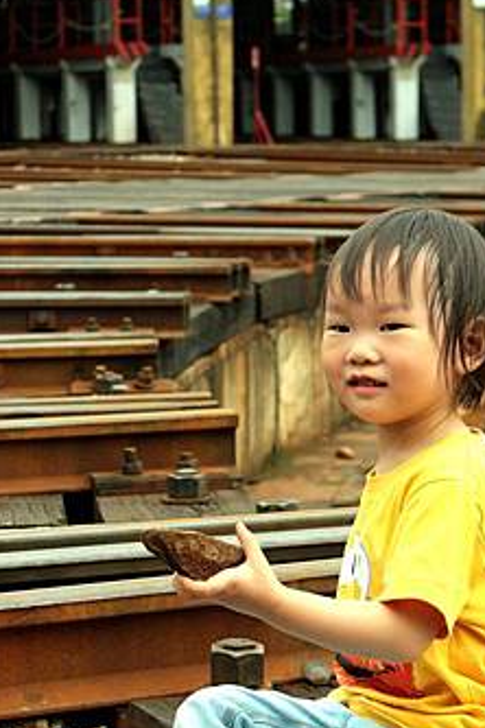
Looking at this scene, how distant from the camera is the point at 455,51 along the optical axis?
38043 mm

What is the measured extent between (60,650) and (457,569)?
144 cm

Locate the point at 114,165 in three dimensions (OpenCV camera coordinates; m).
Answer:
(-1.40, -2.18, 23.31)

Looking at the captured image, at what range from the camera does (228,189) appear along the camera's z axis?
18067mm

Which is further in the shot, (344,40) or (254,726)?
(344,40)

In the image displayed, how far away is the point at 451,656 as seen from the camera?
308cm

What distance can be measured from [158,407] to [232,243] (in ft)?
15.3

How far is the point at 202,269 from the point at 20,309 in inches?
46.2

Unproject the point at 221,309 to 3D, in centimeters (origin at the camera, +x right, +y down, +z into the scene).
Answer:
(-9, -23, 891)

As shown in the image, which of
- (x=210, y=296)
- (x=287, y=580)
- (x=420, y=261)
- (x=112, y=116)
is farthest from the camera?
(x=112, y=116)

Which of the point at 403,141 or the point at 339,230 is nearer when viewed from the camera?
the point at 339,230

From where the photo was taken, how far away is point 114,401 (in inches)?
266

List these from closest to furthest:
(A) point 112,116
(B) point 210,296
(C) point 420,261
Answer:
1. (C) point 420,261
2. (B) point 210,296
3. (A) point 112,116

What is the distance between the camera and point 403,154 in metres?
26.0

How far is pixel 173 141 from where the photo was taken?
37.3 meters

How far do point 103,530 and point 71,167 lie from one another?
19.0 m

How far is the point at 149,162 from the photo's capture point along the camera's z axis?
2438 centimetres

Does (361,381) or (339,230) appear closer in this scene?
(361,381)

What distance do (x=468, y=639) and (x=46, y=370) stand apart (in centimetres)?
441

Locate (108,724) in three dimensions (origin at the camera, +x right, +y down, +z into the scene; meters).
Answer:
(-0.27, 0.72, 4.25)

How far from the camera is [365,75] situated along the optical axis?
38.6m

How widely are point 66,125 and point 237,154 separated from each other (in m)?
10.4

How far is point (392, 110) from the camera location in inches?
1469
